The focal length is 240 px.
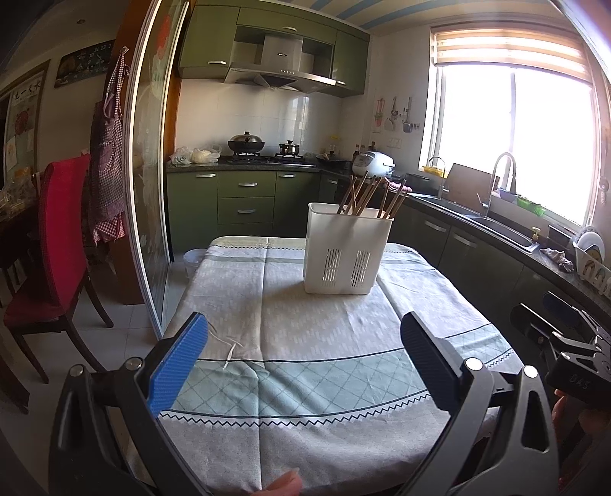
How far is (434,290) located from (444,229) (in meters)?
0.619

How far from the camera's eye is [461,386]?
0.057 meters

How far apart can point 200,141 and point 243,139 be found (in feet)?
1.655

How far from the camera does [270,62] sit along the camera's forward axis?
1555 mm

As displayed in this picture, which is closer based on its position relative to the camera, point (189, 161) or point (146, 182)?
point (146, 182)

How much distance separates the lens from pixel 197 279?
42.8 centimetres

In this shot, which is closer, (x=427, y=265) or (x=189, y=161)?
(x=427, y=265)

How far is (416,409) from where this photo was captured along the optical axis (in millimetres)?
218

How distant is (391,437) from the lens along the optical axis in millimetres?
185

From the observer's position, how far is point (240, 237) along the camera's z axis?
2.078 feet

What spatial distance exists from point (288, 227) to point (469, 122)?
5.827 ft

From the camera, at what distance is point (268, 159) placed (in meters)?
1.885

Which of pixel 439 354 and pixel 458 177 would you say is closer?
pixel 439 354

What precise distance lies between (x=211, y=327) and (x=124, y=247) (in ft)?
3.842

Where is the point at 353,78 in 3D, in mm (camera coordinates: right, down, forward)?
(482, -1677, 1805)

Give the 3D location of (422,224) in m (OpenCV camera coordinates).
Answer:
(0.600, -0.131, 1.076)

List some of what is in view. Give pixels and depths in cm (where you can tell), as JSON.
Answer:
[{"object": "tablecloth", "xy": [305, 377], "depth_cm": 26.5}, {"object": "red chair", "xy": [63, 244]}, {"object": "chopsticks", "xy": [368, 196], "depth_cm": 35.4}, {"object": "white utensil holder", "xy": [345, 253], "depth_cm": 39.9}]

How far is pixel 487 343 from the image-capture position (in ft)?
1.040
